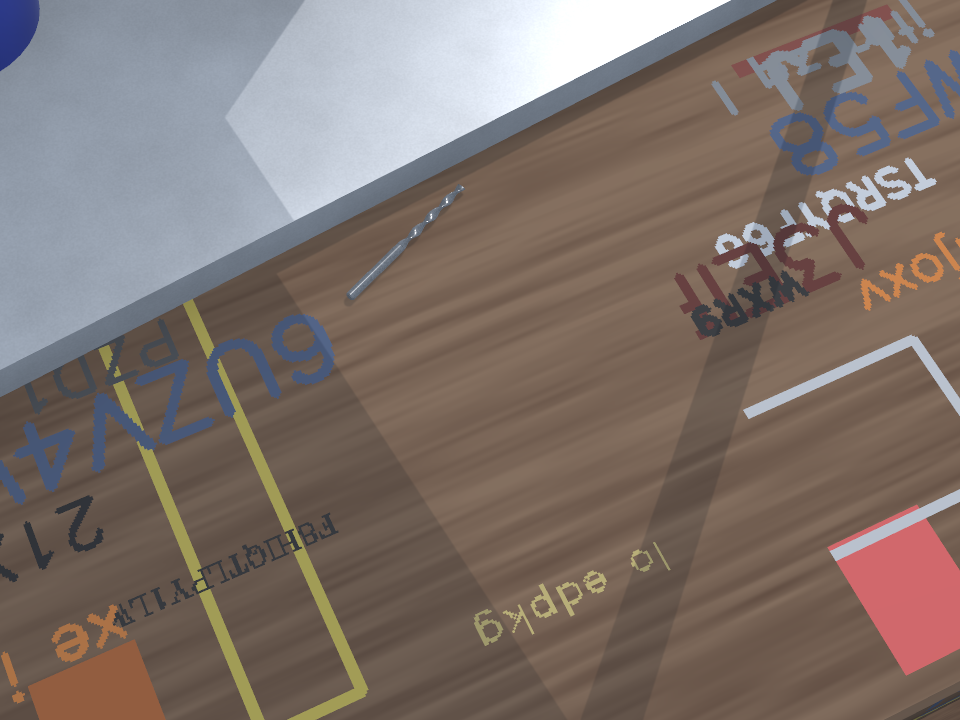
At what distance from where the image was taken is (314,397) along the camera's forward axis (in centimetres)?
44.4

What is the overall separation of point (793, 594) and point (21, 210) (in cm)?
25.6

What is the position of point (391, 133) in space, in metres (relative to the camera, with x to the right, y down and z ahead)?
(-0.028, -0.071, 0.470)

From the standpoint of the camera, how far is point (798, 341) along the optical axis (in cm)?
45.5

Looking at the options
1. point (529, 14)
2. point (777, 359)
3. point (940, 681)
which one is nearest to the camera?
point (940, 681)

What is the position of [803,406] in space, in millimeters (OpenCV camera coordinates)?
(96, 14, 445)

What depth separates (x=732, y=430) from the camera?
1.447 ft

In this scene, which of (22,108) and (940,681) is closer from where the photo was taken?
(940,681)

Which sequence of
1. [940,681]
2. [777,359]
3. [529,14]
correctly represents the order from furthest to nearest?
[529,14] → [777,359] → [940,681]

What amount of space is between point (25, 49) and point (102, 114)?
37mm

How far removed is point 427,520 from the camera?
0.427 metres

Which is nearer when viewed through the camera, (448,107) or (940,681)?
(940,681)

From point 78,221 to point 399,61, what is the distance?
0.374ft

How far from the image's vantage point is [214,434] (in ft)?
1.436

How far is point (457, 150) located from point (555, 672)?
169mm

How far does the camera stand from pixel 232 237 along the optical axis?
452mm

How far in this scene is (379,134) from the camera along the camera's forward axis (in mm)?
470

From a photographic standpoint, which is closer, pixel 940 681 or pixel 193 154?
pixel 940 681

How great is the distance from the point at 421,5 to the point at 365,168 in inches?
2.63

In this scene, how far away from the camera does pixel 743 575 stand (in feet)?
1.381

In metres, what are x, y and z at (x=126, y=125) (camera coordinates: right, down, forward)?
(-0.111, -0.074, 0.470)

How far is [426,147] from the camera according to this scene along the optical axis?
1.535ft

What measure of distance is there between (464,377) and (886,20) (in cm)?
19.9
